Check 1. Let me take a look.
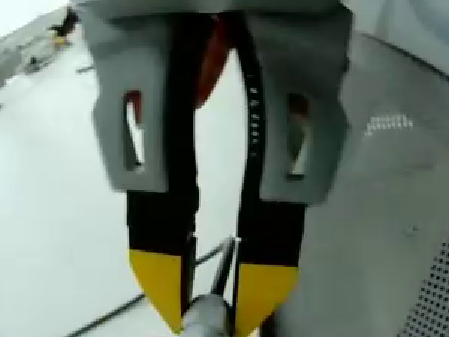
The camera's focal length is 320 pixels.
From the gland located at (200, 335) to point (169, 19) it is 4.2 in.
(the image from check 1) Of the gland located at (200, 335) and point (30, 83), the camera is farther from point (30, 83).
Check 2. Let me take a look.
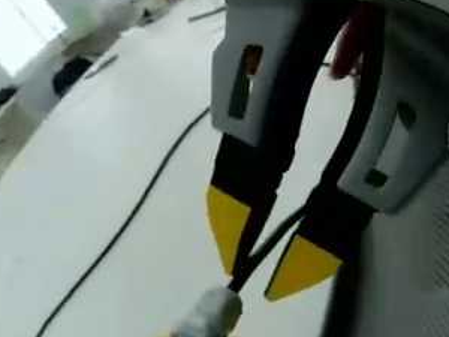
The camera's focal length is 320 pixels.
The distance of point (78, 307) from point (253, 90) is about 15.4 in.
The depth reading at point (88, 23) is 95.4 in.
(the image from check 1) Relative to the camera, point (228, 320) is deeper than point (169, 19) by 1.1 in.
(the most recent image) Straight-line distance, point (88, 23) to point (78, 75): 53.4 in.
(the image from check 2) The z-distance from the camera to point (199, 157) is 17.9 in.
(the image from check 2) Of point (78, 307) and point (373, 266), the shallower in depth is point (373, 266).
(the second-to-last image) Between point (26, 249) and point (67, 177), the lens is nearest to point (26, 249).
